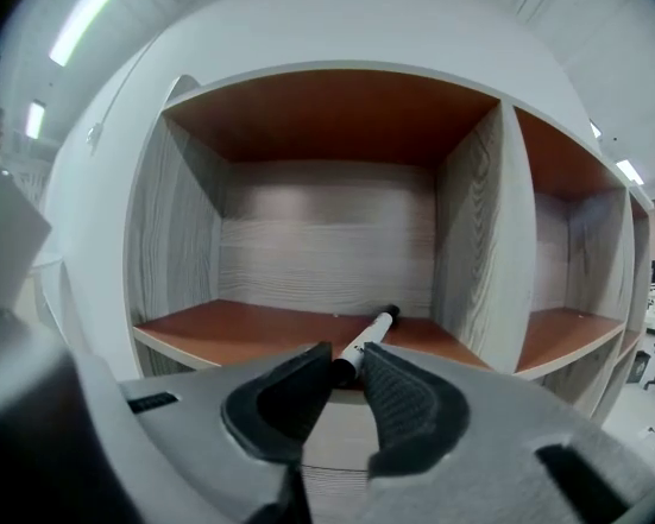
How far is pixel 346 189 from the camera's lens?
0.220 meters

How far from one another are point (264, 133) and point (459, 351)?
29.4cm

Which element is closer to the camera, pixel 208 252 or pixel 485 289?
pixel 485 289

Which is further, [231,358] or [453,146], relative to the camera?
[453,146]

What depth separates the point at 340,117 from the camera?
14.1cm

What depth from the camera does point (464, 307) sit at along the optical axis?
13.7 centimetres

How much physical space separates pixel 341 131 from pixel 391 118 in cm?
5.5

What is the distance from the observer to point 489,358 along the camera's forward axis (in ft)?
0.308

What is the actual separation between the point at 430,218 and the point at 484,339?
16.0cm

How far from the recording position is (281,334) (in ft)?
0.515

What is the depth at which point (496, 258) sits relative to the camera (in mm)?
99

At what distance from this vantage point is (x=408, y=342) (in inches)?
5.65

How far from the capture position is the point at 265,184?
23.3 centimetres

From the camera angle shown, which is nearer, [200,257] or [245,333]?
[245,333]

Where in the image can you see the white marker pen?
[371,335]

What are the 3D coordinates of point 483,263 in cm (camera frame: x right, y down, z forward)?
(12.5, 0.2, 11.4)

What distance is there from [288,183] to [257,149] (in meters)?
0.062

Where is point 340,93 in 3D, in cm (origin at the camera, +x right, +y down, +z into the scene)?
(0.7, -13.7, 11.2)
